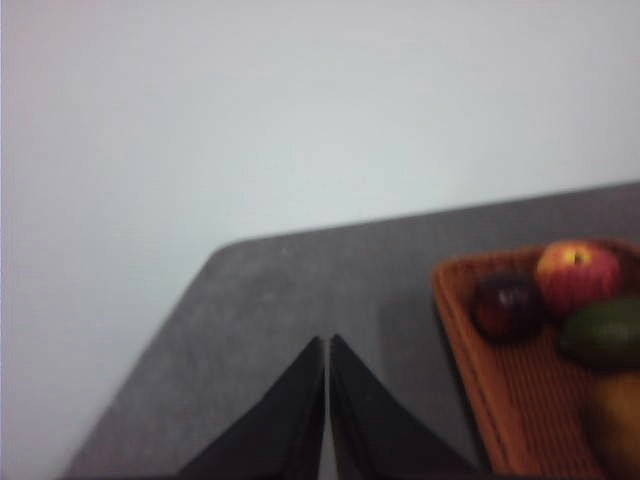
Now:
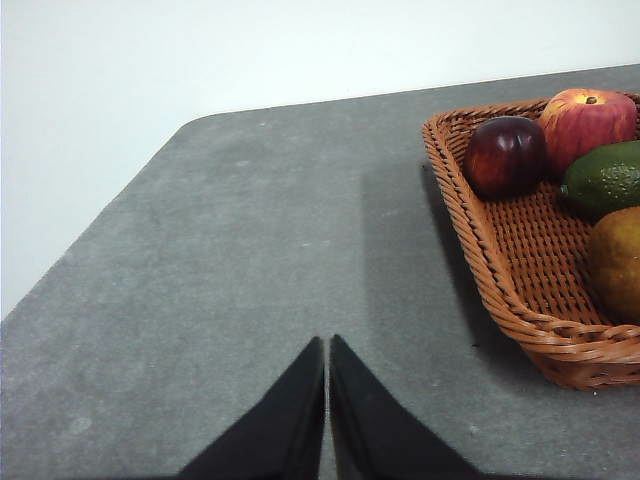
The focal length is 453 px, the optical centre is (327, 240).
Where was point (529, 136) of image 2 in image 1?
[526, 291]
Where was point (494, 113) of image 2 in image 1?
[495, 262]
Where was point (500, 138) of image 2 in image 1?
[501, 293]
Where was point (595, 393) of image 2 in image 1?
out of view
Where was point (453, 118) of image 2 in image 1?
[458, 268]
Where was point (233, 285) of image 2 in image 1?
hidden
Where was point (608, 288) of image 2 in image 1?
[607, 454]
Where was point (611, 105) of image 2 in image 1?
[596, 263]
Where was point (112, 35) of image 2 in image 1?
[152, 180]
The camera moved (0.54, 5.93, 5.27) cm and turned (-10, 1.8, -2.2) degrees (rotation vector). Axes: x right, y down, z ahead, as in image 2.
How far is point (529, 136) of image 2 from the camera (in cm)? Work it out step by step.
Same point in image 1: (526, 291)
Lens distortion: small
Without the rotation = (526, 291) rotated by (10, -1.8, 2.2) degrees = (508, 219)
Disparity in y = 219 - 136 = 83 px
Pixels from centre = 219 - 240 = -21 px
Depth = (focal length * move down - pixels from centre * move ahead) / disparity = (453 * 5.93 - (-21) * 5.27) / 83 = (2686.29 - (-110.67)) / 83 = 2796.96 / 83 = 33.7 cm
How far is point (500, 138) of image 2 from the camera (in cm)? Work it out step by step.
Same point in image 1: (501, 293)
Lens distortion: small
Without the rotation = (501, 293) rotated by (10, -1.8, 2.2) degrees = (483, 220)
Disparity in y = 220 - 138 = 82 px
Pixels from centre = 220 - 240 = -20 px
Depth = (focal length * move down - pixels from centre * move ahead) / disparity = (453 * 5.93 - (-20) * 5.27) / 82 = (2686.29 - (-105.4)) / 82 = 2791.69 / 82 = 34.0 cm
